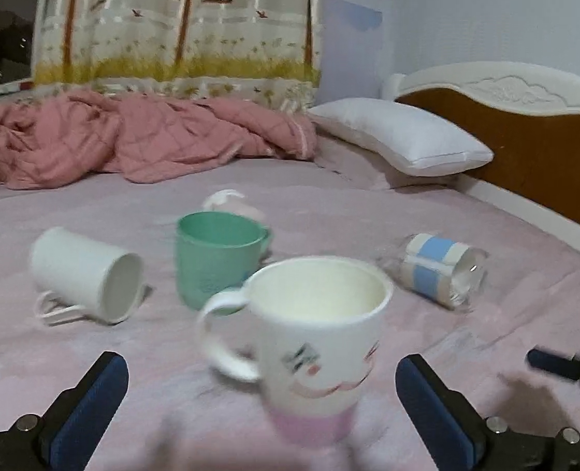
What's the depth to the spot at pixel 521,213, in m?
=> 0.852 m
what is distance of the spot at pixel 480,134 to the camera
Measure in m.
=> 0.976 m
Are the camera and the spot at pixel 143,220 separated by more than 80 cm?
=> No
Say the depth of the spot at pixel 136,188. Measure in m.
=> 0.729 m
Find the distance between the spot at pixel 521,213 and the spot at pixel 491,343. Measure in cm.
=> 82.0 cm
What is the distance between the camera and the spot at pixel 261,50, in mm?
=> 1102 mm
